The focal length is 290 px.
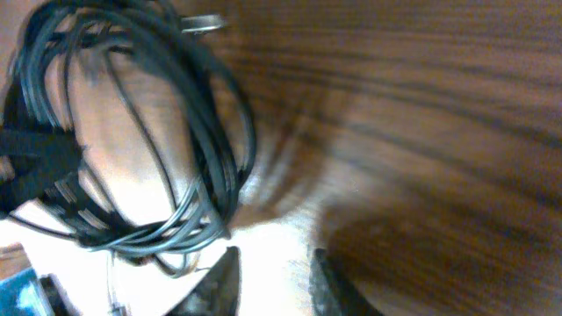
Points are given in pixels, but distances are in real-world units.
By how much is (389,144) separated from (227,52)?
7.4cm

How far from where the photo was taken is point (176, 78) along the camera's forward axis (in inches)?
3.86

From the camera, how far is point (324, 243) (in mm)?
96

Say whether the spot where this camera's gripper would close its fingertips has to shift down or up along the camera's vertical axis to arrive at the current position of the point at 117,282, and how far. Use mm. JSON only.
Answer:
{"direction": "down", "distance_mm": 71}

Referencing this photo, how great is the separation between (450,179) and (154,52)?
0.331 feet

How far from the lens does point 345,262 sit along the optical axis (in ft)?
0.301

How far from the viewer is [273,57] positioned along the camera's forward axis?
10.1 cm

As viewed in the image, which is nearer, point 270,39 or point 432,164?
point 432,164

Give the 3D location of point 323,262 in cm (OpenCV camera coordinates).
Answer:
(1.3, 2.9, 7.9)

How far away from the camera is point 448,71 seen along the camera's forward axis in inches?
2.64

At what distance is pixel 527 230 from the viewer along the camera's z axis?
0.061 metres

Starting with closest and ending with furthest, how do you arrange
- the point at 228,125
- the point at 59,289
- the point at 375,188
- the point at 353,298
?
the point at 353,298 < the point at 375,188 < the point at 228,125 < the point at 59,289

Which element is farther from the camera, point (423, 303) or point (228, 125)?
point (228, 125)

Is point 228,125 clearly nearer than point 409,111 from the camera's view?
No

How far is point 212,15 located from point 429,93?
92 mm

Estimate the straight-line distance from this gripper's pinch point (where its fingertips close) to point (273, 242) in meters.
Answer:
0.017

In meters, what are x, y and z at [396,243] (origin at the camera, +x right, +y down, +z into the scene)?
(0.033, 0.024, 0.080)

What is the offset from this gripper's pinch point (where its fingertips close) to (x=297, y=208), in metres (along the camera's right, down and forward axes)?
(0.007, -0.016, 0.007)

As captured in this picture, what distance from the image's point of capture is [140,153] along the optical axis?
7.06 inches

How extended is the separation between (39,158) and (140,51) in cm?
7.0

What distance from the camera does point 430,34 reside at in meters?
0.068

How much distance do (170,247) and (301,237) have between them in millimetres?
58

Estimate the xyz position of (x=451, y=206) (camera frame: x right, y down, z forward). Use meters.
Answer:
(0.043, 0.012, 0.070)

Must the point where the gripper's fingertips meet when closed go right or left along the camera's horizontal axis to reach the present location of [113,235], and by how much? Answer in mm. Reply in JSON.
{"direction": "left", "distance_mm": 77}

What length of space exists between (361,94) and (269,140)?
39mm

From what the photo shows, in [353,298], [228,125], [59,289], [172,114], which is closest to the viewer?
[353,298]

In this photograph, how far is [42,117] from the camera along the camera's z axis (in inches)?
4.95
